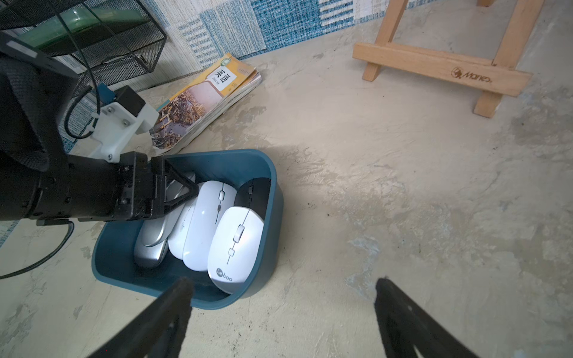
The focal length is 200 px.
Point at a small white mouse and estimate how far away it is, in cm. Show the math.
Pixel: (235, 244)
Edges: (221, 290), (246, 208)
Span in the image = sqrt((246 - 221)^2 + (290 - 208)^2) = 86 px
True span ≈ 8.7 cm
Depth = focal length * true span / span in the image = 200 * 8.7 / 86 = 20.2 cm
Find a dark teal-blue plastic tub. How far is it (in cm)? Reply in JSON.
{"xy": [231, 167], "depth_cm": 28.8}
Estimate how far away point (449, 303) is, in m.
0.179
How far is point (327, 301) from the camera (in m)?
0.209
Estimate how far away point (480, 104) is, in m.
0.240
